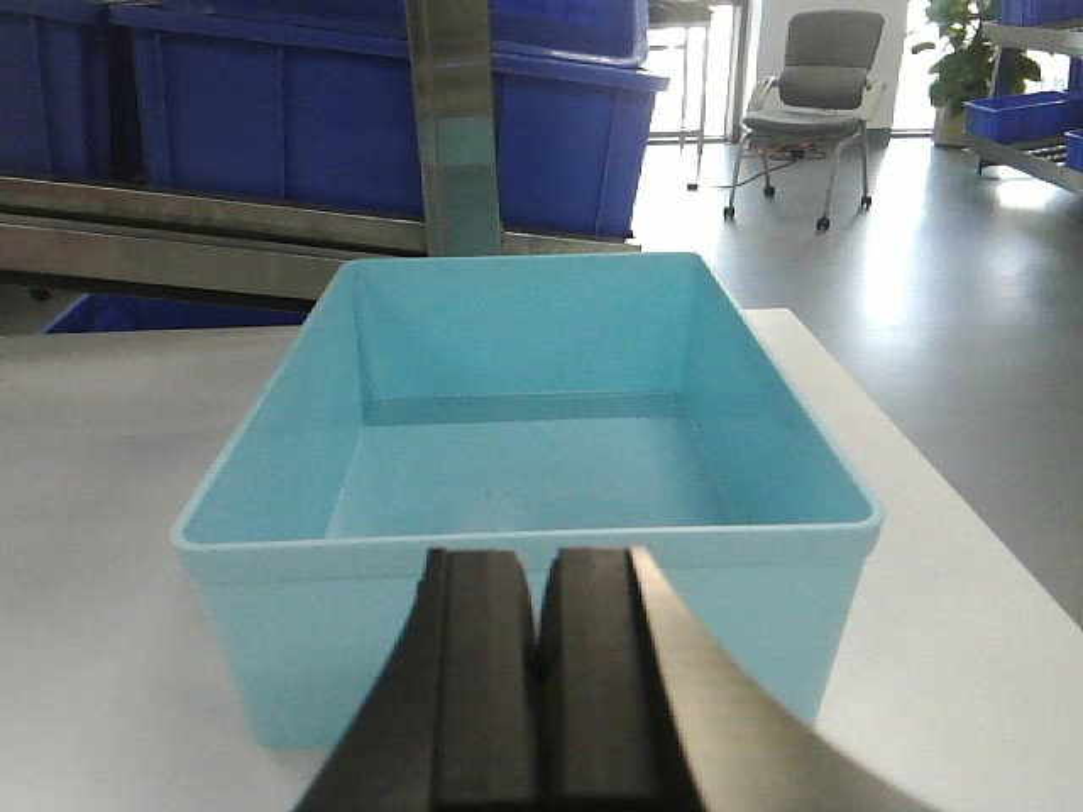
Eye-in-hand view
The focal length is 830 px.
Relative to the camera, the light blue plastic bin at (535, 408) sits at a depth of 57.9 cm.
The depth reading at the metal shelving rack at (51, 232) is 71.3 cm.
